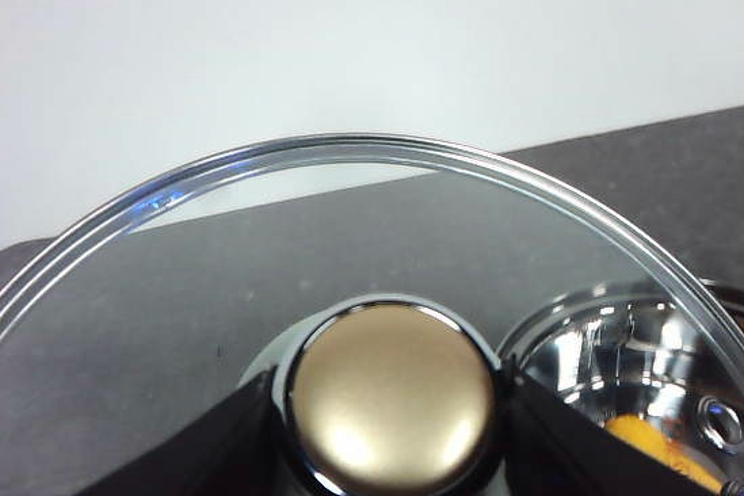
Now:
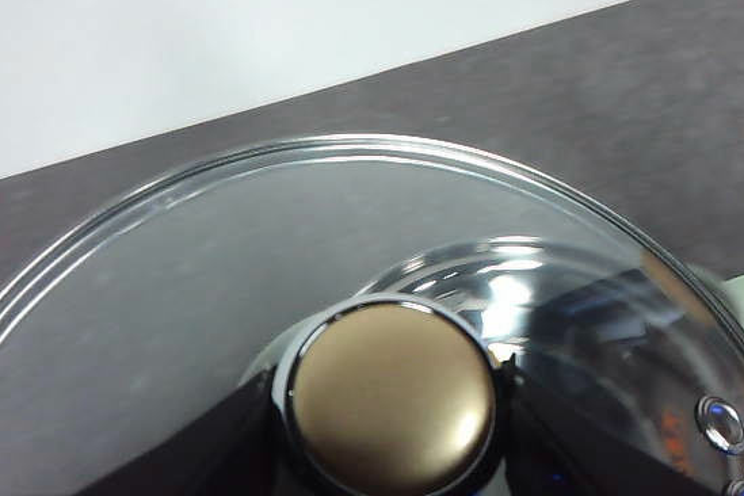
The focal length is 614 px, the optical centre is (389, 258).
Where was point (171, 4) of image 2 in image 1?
[385, 75]
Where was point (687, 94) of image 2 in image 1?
out of view
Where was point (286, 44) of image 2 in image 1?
[473, 112]
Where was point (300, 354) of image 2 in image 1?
moved
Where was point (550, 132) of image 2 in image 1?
[722, 206]
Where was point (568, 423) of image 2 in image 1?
on the gripper
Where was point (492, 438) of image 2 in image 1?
on the gripper
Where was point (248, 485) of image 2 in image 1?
on the gripper
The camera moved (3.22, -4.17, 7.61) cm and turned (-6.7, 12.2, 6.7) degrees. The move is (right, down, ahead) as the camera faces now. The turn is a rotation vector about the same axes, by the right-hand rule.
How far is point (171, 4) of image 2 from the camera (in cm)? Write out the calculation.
Same point in image 1: (385, 75)
Lens distortion: small
With the camera's turn undone = (385, 75) rotated by (6.7, -12.2, -6.7) degrees = (221, -3)
Parallax in x = 221 - 171 = 50 px
Pixels from centre = 221 - 389 = -168 px
Depth = (focal length × move right - pixels from centre × move ahead) / parallax = (614 × 3.22 - (-168) × 7.61) / 50 = (1977.08 - (-1278.48)) / 50 = 3255.56 / 50 = 65.1 cm
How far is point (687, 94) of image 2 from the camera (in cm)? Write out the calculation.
Same point in image 1: out of view, so can't triangulate
Depth by eye ≈ 73.8 cm
